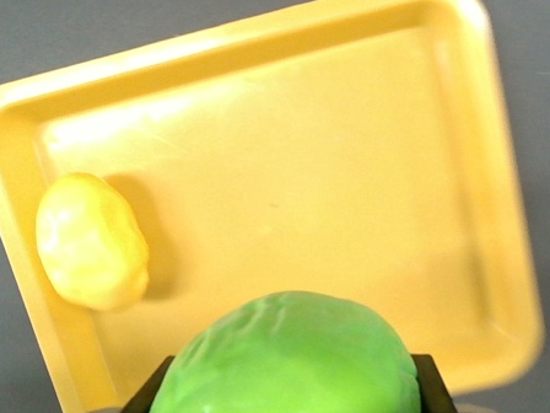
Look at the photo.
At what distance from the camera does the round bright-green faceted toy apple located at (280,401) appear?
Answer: 4.2 in
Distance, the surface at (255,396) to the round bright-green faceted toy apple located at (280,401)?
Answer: 0.2 in
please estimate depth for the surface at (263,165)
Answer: 12.8 in
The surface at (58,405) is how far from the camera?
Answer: 14.5 in
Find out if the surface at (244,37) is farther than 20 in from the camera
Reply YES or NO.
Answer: NO
